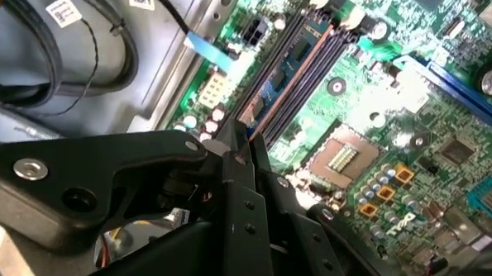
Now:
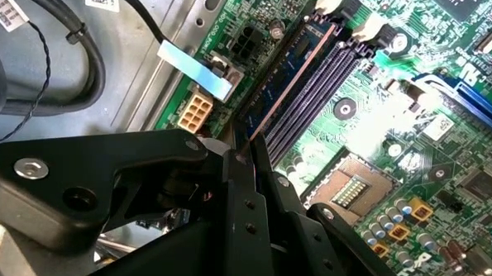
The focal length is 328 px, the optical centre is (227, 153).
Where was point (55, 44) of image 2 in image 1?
[101, 36]
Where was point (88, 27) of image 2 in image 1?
[126, 22]
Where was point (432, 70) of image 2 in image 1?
[409, 53]
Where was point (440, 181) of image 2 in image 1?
[420, 148]
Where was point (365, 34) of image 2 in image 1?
[349, 23]
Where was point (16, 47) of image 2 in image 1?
[68, 39]
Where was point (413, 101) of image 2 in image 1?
[393, 79]
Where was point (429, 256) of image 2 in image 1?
[413, 216]
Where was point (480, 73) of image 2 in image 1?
[448, 54]
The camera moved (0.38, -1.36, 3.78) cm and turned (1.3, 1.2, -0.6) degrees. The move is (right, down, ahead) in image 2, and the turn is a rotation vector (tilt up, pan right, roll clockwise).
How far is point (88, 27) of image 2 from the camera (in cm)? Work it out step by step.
Same point in image 1: (126, 22)
Lens distortion: small
Corrected for the turn = (126, 22) rotated by (-1.3, -1.2, 0.6) degrees = (121, 29)
Shift in x = 121 - 88 = 33 px
Pixels from centre = 121 - 227 = -106 px
Depth = (focal length * move right - pixels from centre * move ahead) / shift = (328 * 0.38 - (-106) * 3.78) / 33 = (124.64 - (-400.68)) / 33 = 525.32 / 33 = 15.9 cm
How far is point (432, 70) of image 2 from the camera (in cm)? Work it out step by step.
Same point in image 1: (409, 53)
Lens distortion: small
Corrected for the turn = (409, 53) rotated by (-1.3, -1.2, 0.6) degrees = (400, 64)
Shift in x = 400 - 432 = -32 px
Pixels from centre = 400 - 227 = 173 px
Depth = (focal length * move right - pixels from centre * move ahead) / shift = (328 * 0.38 - 173 * 3.78) / (-32) = (124.64 - 653.94) / (-32) = -529.3 / (-32) = 16.5 cm
